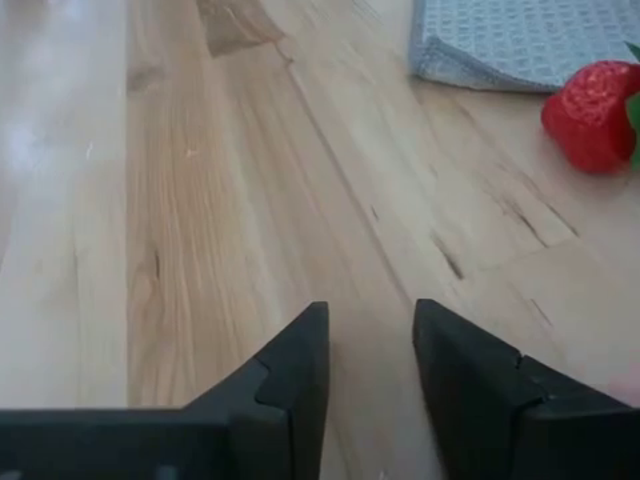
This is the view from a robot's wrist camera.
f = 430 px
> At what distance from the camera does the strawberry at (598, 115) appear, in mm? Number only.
117
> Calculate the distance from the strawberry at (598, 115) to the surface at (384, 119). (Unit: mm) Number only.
73
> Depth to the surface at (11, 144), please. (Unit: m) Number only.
0.196
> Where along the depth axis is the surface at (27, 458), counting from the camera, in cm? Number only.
3.7
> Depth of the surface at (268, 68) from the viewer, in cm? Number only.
20.3
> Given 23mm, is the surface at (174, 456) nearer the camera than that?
No.
